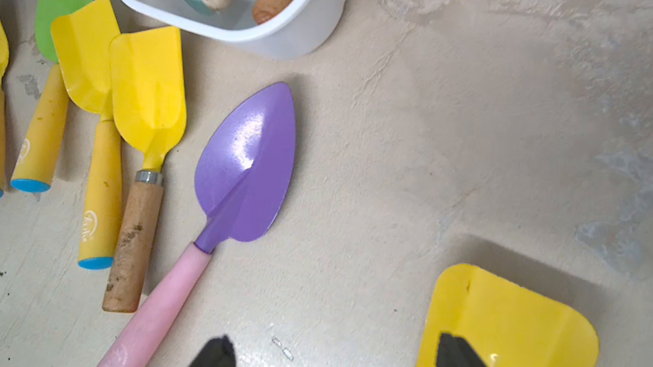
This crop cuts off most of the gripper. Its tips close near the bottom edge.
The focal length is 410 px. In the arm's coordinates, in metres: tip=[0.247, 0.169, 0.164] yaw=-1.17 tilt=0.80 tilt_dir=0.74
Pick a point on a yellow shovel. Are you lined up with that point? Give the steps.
Yellow shovel: pixel (514, 337)
Going straight down, the gripper lands at: (421, 304)
Error right in the image ≈ 0.047 m
Error up in the image ≈ -0.012 m
Image right, in the arm's axes = (cos(yaw), sin(yaw)) = (cos(-1.17), sin(-1.17)) = (0.390, -0.921)
Image up, in the arm's axes = (-sin(yaw), cos(yaw)) = (0.921, 0.390)
Move = error right × image right + error up × image up = 0.047 × (0.390, -0.921) + (-0.012) × (0.921, 0.390) = (0.007, -0.048) m
Goal = tip + move = (0.247, 0.169) + (0.007, -0.048) = (0.254, 0.121) m
Distance to move = √(0.007² + (-0.048)²) = 0.049 m
Lined up (within 0.02 m)? 0.049 ≥ 0.02, so no
